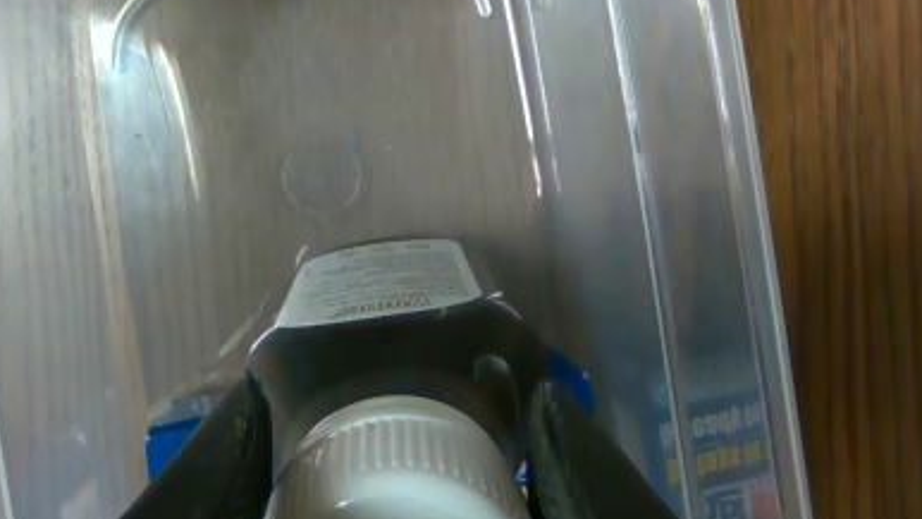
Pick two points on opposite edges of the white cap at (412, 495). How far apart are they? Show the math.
True span ~ 2.5 cm
Opposite edges: (273, 495), (519, 495)
Span in the image = 519 - 273 = 246 px
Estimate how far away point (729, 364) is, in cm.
21.2
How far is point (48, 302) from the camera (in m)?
0.20
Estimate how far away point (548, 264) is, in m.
0.21
